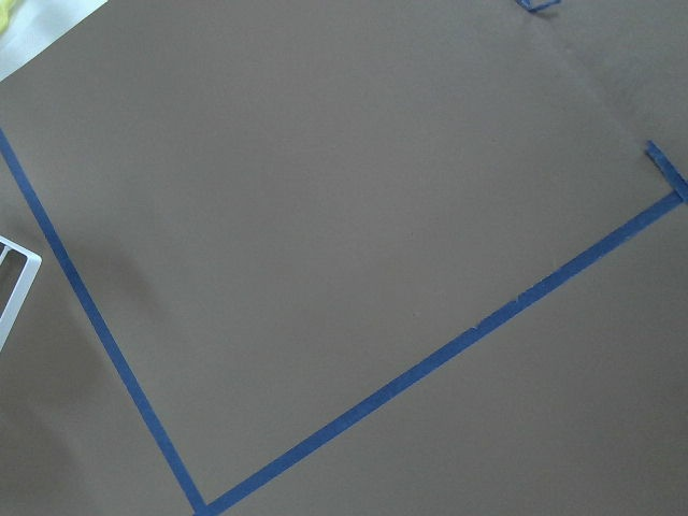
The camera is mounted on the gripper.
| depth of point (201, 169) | 39.0 centimetres. |
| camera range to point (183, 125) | 39.8 centimetres. |
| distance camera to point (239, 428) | 35.9 centimetres. |
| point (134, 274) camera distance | 38.8 centimetres. |
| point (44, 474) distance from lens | 37.8 centimetres. |
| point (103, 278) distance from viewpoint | 39.2 centimetres. |
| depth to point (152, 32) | 41.3 centimetres. |
